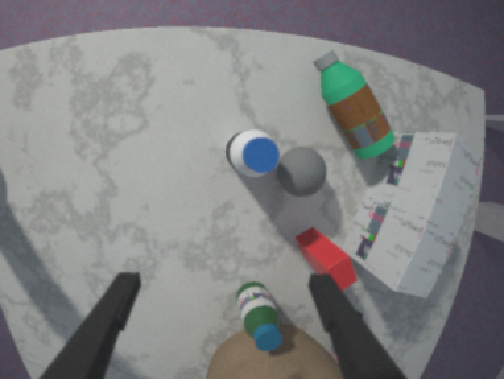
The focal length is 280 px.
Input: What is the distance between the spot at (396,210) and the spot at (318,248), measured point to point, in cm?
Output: 10
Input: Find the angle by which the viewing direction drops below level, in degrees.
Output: 75
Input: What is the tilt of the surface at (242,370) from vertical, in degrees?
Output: 4
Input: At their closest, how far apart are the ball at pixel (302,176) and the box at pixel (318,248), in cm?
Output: 5
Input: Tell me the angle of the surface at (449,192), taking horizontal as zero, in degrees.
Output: 0
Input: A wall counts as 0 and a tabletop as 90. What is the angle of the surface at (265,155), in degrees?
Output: 90
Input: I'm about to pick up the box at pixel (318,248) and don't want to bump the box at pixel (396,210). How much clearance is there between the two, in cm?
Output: 3
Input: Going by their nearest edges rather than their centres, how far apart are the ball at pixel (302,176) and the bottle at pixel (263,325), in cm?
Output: 13
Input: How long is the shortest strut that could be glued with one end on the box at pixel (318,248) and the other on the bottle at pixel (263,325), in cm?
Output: 7
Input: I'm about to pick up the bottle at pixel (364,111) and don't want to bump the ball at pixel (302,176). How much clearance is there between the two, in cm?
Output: 5
